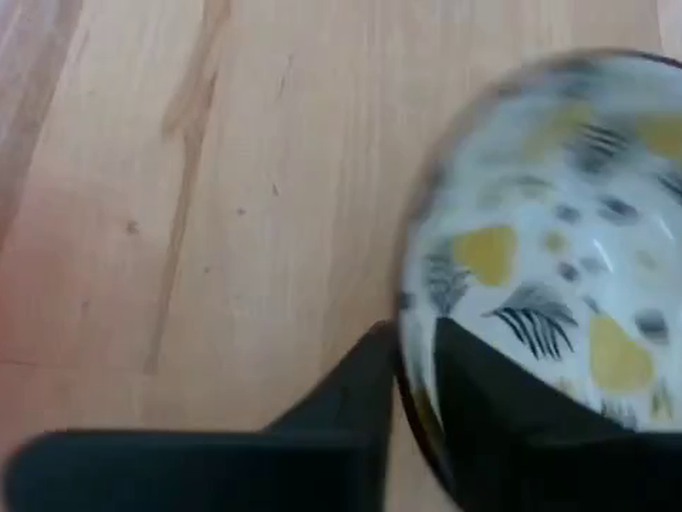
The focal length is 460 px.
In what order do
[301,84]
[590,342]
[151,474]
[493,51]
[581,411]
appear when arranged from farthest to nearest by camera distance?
[493,51] → [301,84] → [590,342] → [581,411] → [151,474]

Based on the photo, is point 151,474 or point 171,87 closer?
point 151,474

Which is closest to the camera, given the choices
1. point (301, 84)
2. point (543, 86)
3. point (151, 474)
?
point (151, 474)

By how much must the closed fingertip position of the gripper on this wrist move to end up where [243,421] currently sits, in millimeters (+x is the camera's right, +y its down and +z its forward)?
(-44, 28, 24)

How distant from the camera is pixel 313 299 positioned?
145 mm

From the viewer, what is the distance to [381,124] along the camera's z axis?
167mm

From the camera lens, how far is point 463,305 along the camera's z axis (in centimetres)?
13.4

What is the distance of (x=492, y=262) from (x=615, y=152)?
0.047 m

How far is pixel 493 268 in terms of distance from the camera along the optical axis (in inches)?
5.38

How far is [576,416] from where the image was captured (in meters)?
0.061

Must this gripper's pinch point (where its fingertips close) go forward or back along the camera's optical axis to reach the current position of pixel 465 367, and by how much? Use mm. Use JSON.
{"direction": "back", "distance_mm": 30}

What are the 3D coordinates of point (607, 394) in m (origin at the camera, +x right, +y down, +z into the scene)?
(0.081, 0.042, 0.135)

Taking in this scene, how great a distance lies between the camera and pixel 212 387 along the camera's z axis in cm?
13.3

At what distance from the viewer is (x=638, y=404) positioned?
0.435 feet

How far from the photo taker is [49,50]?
0.153 meters

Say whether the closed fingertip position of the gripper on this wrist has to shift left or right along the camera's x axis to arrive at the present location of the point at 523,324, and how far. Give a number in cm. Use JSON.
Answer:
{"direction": "right", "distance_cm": 3.9}

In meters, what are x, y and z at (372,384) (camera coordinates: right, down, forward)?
(0.005, 0.020, 0.071)

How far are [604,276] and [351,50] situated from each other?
120mm

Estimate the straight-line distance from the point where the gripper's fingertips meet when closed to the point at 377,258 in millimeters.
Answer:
48

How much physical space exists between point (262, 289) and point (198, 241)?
0.081 ft

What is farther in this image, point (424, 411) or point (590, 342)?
point (590, 342)

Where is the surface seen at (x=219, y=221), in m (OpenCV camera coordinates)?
(-0.038, -0.011, 0.147)

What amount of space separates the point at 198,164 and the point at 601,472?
140mm

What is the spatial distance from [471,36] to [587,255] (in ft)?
0.343

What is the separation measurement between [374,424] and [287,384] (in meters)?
0.081

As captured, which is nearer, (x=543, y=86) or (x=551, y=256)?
(x=543, y=86)

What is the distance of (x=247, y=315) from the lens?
14.1 centimetres
